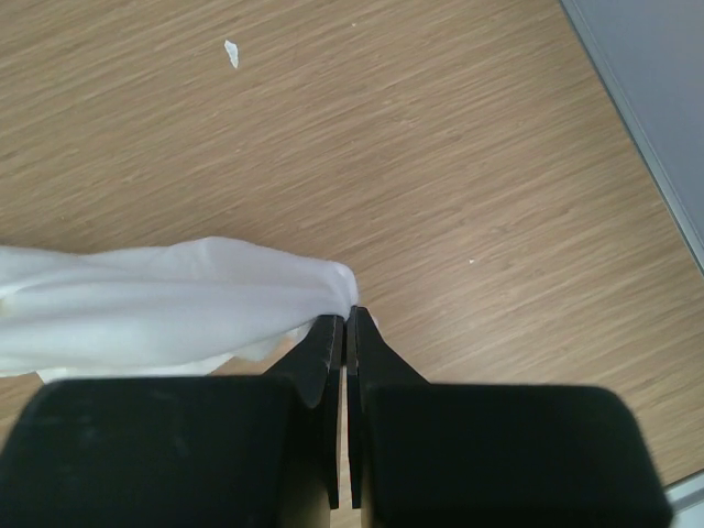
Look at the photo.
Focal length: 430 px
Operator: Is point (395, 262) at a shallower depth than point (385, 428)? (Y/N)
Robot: N
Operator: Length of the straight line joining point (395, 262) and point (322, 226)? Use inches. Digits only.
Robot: 2.8
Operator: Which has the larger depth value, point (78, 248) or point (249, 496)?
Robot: point (78, 248)
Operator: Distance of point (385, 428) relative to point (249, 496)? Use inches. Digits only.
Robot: 0.5
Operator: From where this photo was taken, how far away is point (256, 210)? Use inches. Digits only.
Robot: 15.2
